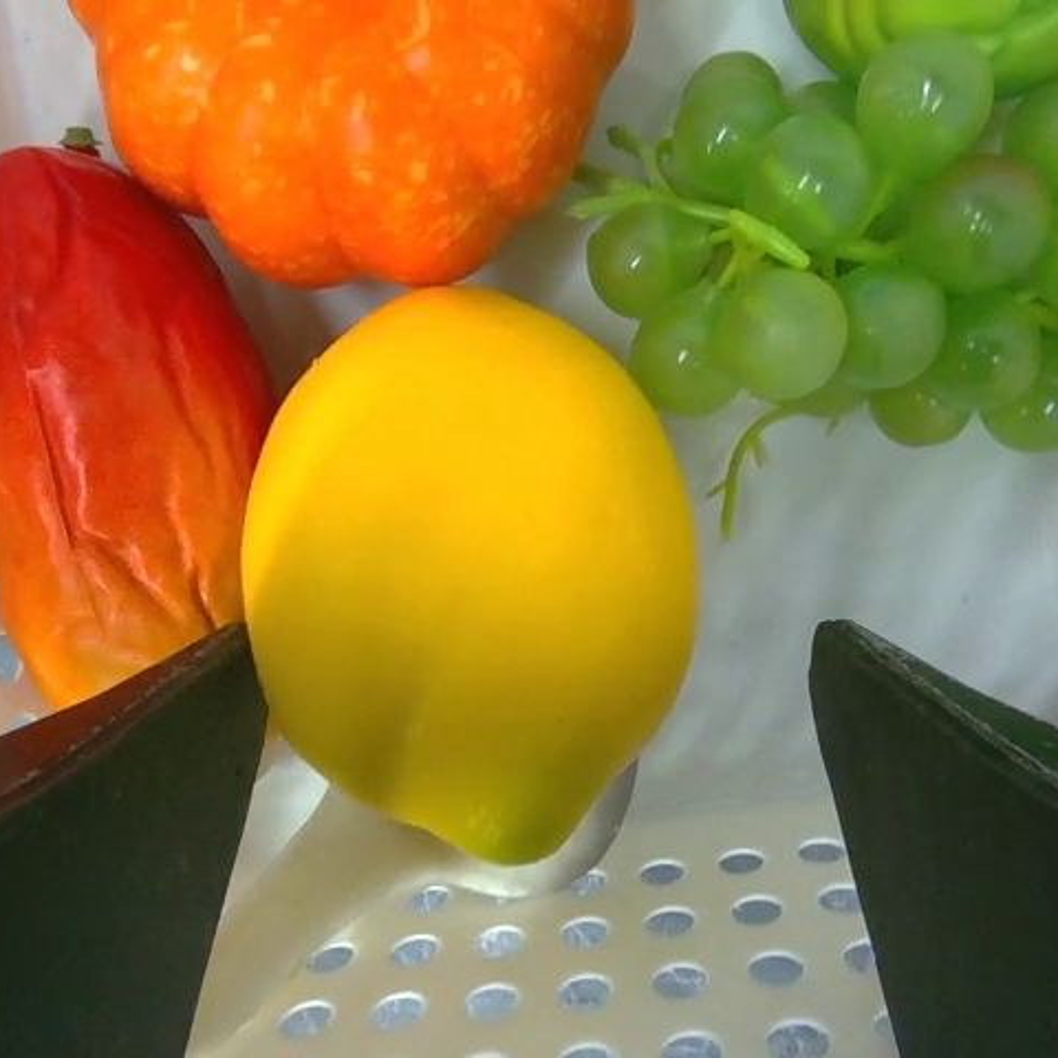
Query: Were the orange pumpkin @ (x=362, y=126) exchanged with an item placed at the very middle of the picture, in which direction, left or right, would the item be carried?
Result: left
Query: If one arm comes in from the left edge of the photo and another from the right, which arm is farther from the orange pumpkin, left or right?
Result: right
